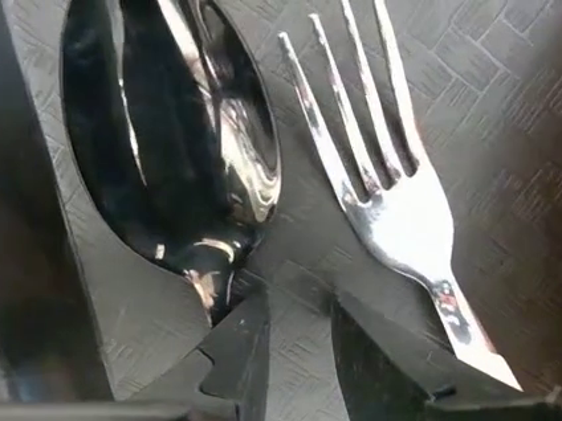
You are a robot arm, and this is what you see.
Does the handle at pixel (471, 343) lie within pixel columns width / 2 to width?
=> yes
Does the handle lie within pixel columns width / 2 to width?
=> yes
